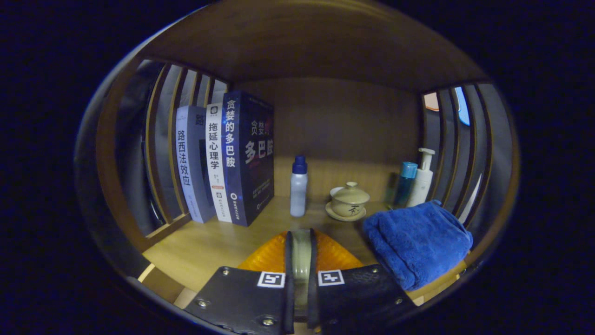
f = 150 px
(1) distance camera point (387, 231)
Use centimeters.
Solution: Approximately 16.9 centimeters.
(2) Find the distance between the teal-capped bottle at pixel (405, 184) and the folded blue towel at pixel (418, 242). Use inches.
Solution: ~7.3 inches
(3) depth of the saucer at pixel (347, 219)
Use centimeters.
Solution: Its depth is about 27.5 centimeters.
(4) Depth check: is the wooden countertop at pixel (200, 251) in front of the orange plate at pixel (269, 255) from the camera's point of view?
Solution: nope
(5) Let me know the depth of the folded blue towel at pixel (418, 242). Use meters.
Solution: I'd estimate 0.132 meters.
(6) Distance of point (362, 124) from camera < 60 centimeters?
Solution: yep
